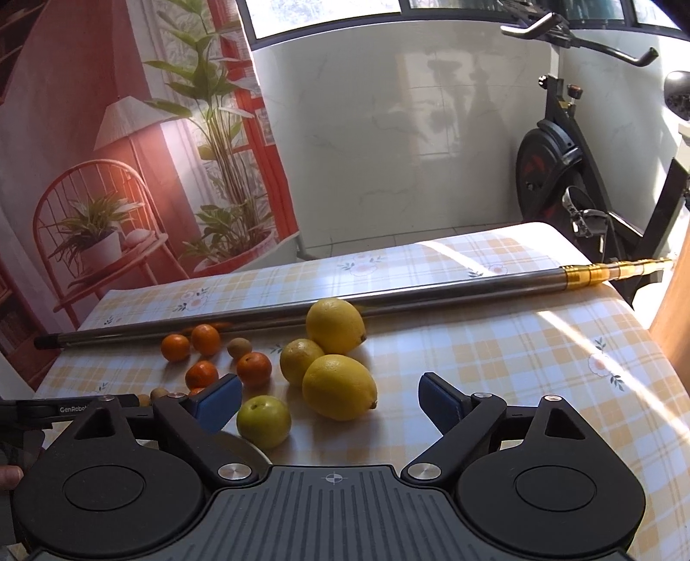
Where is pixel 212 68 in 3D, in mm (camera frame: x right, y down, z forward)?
(-392, -775, 808)

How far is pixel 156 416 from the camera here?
0.253 ft

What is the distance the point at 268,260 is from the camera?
1254mm

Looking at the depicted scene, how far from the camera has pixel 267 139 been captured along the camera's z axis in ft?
3.456

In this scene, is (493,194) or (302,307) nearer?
(302,307)

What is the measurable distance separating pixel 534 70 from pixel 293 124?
1.104m

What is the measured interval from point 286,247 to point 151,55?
92.4 centimetres

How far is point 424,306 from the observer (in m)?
0.353

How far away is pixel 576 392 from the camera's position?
22.4cm

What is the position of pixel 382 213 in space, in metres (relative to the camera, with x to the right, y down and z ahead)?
(0.240, -0.408, 1.443)

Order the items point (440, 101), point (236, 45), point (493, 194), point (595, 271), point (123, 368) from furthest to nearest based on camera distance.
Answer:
point (493, 194)
point (440, 101)
point (236, 45)
point (123, 368)
point (595, 271)

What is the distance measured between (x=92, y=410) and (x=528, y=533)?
0.350 ft

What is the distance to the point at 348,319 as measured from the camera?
0.315 m

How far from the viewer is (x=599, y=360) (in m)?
0.238

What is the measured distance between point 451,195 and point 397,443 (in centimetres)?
137.0

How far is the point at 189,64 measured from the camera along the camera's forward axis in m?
0.755

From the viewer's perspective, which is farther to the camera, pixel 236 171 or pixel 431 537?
pixel 236 171

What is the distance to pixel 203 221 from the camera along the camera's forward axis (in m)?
1.025

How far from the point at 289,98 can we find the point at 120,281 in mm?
956

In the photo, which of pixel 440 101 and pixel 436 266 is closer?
pixel 436 266

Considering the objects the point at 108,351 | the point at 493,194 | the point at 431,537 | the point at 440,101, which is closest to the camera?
the point at 431,537

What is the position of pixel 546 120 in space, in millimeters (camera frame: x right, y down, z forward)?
(751, -633, 799)

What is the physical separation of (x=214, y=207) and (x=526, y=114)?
1.364 meters
